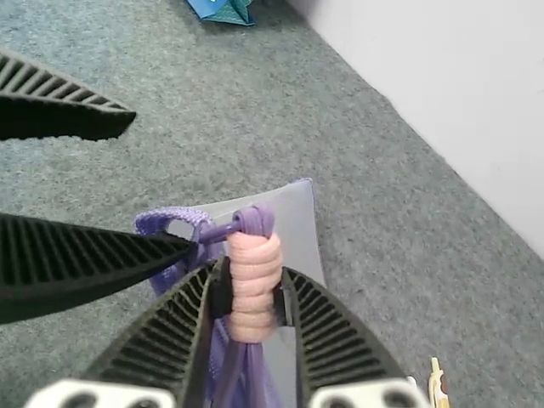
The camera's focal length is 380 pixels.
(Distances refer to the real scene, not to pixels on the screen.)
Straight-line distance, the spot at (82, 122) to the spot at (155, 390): 9 cm.
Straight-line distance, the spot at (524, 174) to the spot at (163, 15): 47 cm.
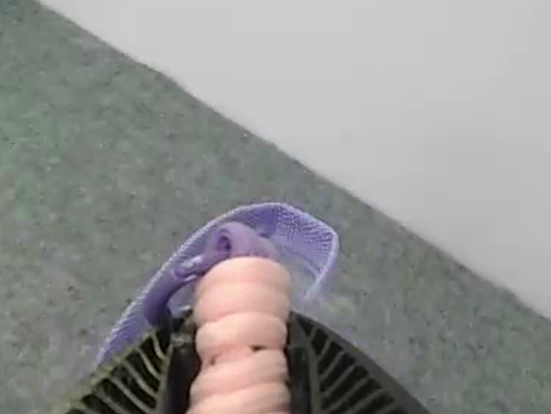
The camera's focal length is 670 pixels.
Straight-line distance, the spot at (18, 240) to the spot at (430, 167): 28 cm.
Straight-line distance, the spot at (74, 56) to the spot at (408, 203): 29 cm.
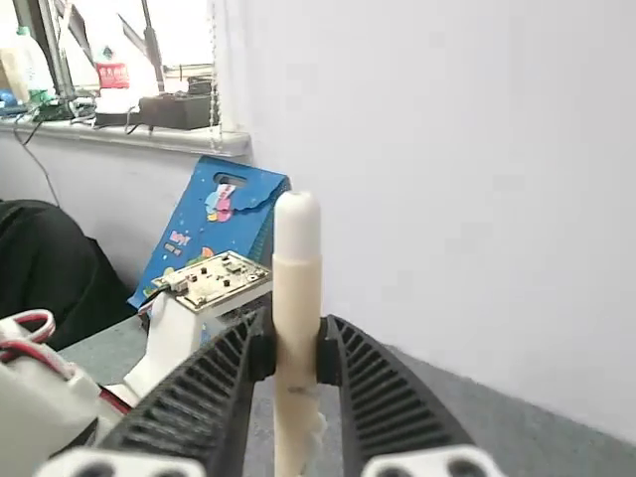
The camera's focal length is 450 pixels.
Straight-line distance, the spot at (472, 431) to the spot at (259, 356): 43 cm.
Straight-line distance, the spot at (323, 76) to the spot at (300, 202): 48 cm.
